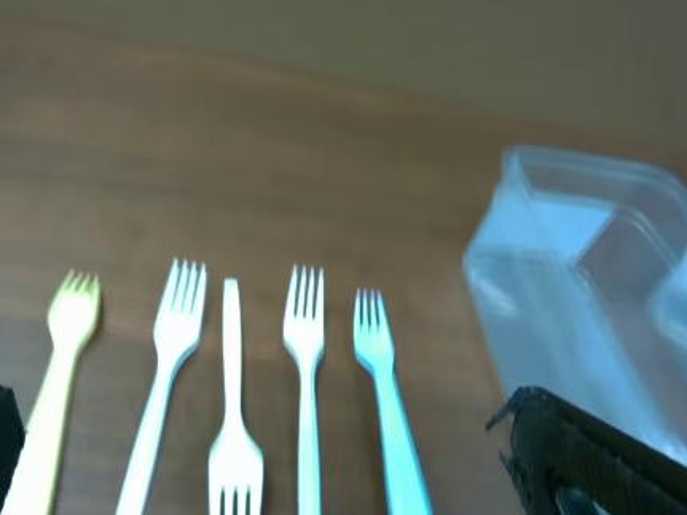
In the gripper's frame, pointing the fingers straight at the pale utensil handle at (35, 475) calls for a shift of 11.1 cm left and 14.2 cm down.
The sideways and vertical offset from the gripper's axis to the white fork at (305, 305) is 2.5 cm right and 12.9 cm down.
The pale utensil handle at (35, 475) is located 20.4 cm from the end effector's fingertips.
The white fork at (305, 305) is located 25.9 cm from the end effector's fingertips.
